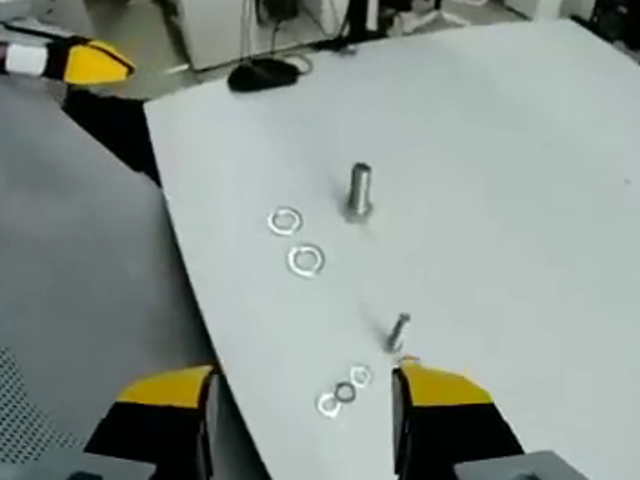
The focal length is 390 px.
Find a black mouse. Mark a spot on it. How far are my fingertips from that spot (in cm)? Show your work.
Where the fingertips would meet: pixel (318, 357), depth ≈ 12.8 cm
Black mouse: pixel (262, 73), depth ≈ 56.8 cm
Forward = object depth − fingertip depth = 56.8 − 12.8 = 44.0 cm
Right of the fingertips ≈ -4.8 cm
Down from the fingertips ≈ -25.1 cm
Total distance = √(forward² + right² + down²) = √(44.0² + (-4.8)² + (-25.1)²) = 50.9 cm
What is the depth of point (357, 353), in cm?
30.3
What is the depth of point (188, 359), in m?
0.324
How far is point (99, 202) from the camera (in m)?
0.332
